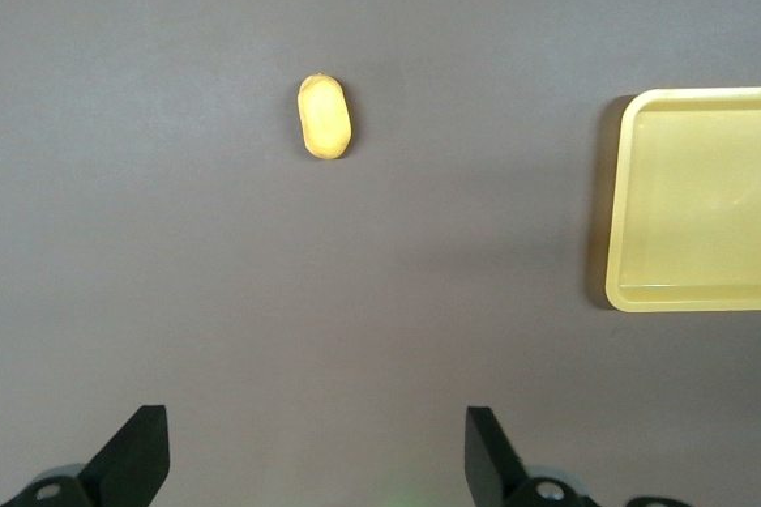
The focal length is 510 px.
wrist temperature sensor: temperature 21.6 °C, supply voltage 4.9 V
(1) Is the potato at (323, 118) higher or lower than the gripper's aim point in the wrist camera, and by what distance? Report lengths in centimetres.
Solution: In the wrist camera image, the vertical offset of the potato at (323, 118) from the gripper's pointing line is 16.8 centimetres up.
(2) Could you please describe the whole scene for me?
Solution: A smooth grey surface is seen from above, with a small, yellow, oblong object resting on it and part of a yellow tray at the right edge. Two black gripper fingers reach in from the bottom of the picture.
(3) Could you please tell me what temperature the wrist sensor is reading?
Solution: The wrist sensor is reading 21.6 °C.
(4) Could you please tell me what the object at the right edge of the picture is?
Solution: A yellow rectangular tray
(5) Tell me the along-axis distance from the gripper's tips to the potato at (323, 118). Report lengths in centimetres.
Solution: The axial distance from the jaws to the potato at (323, 118) is 39.8 centimetres.
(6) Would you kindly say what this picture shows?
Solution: The picture shows a robot gripper's black fingers over a grey surface that holds a yellow tray and a small, yellow, oblong item.
